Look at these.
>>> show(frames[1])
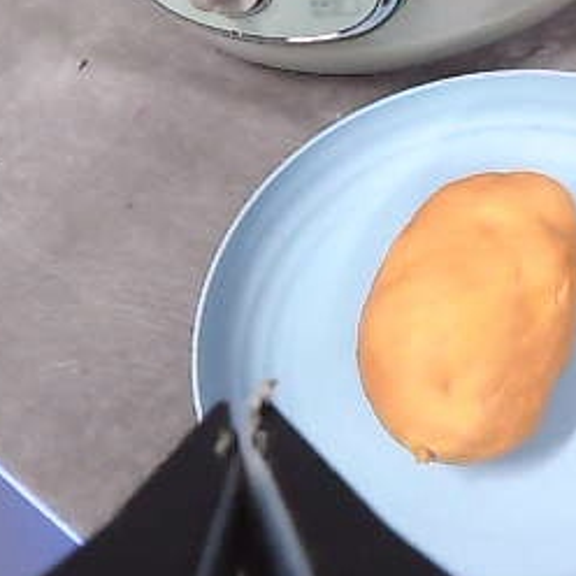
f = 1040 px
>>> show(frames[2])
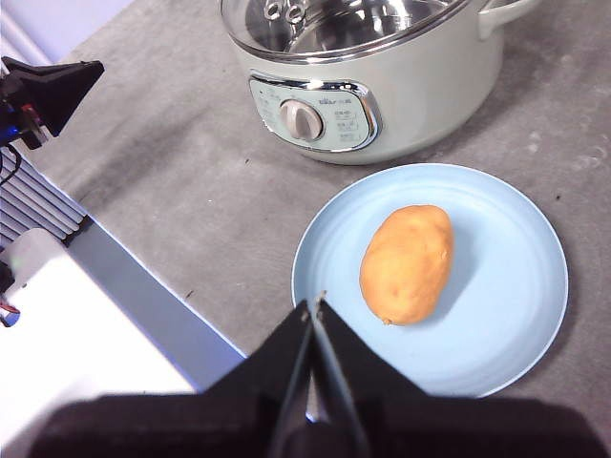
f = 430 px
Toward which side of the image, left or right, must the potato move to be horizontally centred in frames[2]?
Left.

